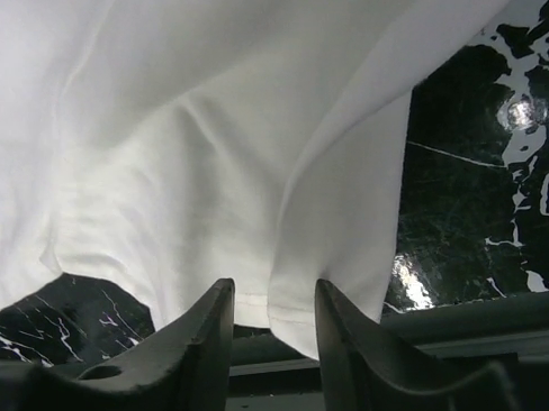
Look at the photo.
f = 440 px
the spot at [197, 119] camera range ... 13cm.
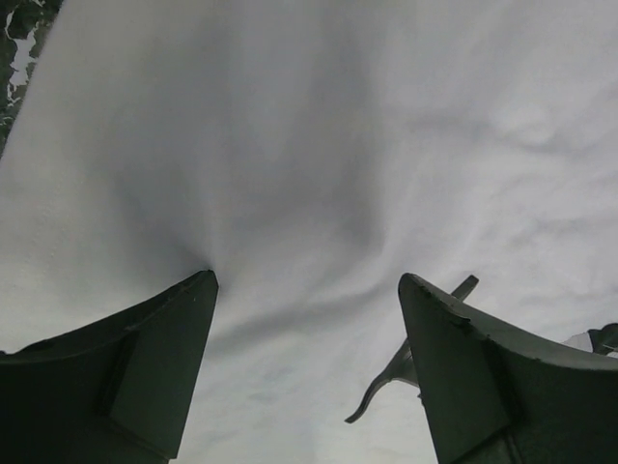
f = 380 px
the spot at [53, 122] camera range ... 11cm.
